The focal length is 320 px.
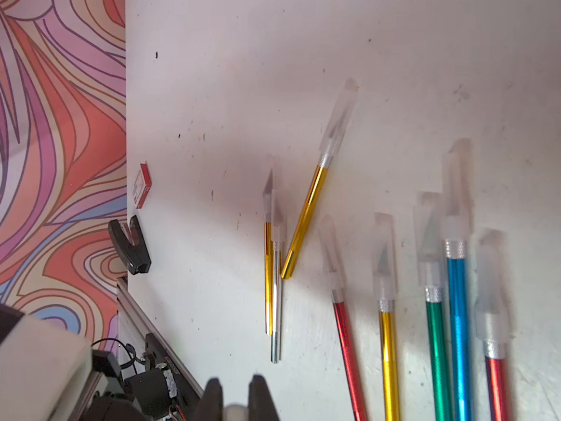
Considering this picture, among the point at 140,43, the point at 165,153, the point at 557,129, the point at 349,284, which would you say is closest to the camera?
the point at 557,129

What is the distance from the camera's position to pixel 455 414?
183 mm

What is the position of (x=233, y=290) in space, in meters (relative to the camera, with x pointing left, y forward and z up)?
(0.052, 0.340, -0.079)

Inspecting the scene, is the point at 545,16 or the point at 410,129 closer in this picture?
the point at 545,16

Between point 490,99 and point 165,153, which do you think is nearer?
point 490,99

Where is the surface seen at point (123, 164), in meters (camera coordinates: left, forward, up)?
(0.332, 0.643, 0.089)

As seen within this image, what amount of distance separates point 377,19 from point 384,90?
0.136 ft

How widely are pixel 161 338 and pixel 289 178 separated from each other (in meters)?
0.370

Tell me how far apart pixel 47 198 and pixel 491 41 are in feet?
2.216

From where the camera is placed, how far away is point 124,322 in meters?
0.649

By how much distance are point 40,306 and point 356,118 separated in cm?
67.9

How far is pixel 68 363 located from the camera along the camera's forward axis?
8.7 cm

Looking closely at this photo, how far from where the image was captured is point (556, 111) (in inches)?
5.99

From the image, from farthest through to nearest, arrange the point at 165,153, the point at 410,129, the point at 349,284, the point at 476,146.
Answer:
the point at 165,153
the point at 349,284
the point at 410,129
the point at 476,146

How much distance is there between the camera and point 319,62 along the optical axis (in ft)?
0.794

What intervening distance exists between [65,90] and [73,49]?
0.237 feet

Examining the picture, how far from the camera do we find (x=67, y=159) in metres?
0.576

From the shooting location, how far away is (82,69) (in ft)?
1.868

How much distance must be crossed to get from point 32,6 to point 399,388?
0.724 meters

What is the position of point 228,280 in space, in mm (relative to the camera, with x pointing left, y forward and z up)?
(58, 345, -70)

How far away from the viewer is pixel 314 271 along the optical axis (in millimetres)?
256

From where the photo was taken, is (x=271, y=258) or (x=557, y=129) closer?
(x=557, y=129)

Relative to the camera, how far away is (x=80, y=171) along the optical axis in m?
0.593
